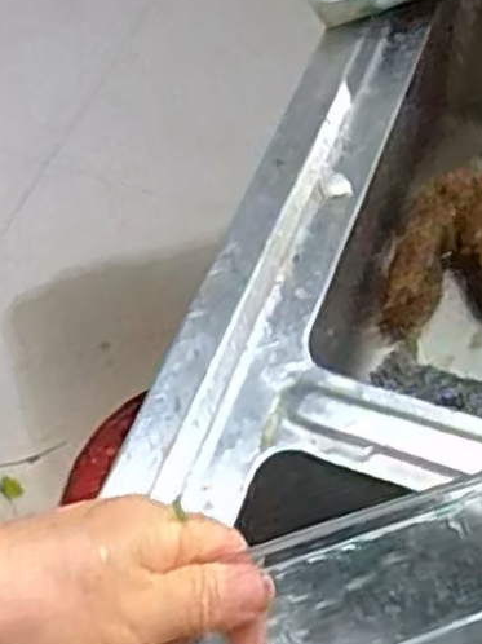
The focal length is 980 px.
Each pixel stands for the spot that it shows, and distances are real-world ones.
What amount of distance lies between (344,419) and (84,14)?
149.4 cm

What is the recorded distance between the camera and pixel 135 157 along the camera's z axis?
5.324 feet

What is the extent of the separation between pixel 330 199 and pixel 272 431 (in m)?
0.155

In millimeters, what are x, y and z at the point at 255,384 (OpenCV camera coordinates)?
(7, 32, 521)

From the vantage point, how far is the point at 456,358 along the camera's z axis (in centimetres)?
72.9

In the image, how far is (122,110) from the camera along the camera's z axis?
1.678 meters

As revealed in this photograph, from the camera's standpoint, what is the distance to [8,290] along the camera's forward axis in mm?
1467

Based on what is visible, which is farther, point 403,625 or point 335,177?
point 335,177

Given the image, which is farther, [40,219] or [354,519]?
[40,219]

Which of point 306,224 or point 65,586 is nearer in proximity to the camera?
point 65,586

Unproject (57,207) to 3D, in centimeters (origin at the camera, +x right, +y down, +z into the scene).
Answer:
(-29.4, -18.5, 156.5)

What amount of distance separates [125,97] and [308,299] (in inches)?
48.31

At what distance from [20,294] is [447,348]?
0.882 meters

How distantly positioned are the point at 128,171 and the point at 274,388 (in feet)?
3.747

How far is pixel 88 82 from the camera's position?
5.642ft

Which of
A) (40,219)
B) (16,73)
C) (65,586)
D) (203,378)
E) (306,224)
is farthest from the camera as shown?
(16,73)

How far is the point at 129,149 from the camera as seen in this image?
162.8 cm

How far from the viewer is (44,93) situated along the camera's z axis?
1.714 meters

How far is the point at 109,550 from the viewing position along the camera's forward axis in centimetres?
32.2

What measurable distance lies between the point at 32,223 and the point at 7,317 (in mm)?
176

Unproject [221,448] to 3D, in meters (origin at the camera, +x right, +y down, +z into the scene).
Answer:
(-0.010, 0.063, 0.502)

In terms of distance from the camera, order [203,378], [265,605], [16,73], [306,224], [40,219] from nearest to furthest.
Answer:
1. [265,605]
2. [203,378]
3. [306,224]
4. [40,219]
5. [16,73]

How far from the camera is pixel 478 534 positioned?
365mm
